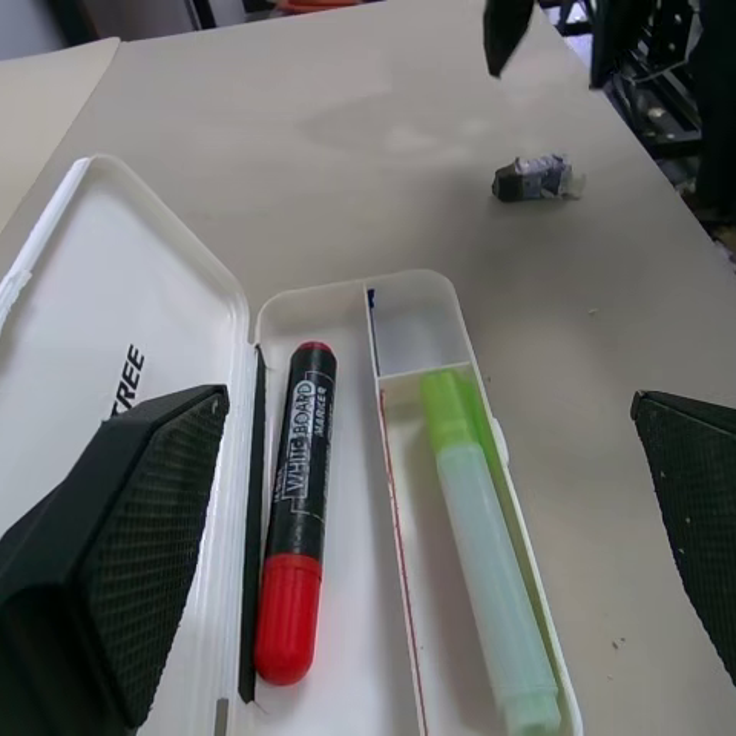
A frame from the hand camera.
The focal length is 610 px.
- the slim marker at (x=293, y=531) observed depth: 186mm
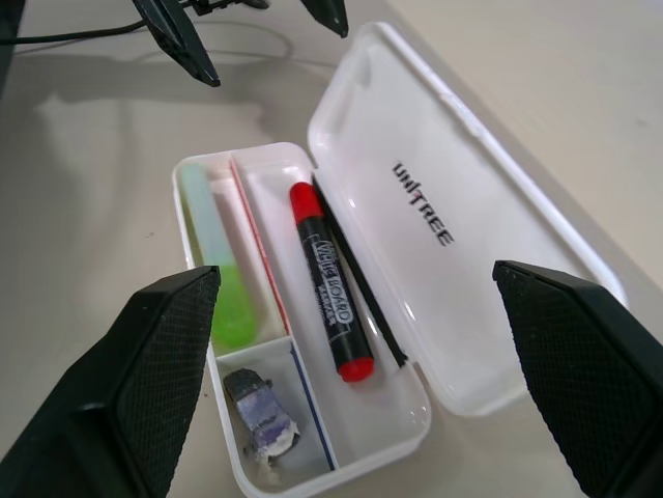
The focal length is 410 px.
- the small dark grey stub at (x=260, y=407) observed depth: 173mm
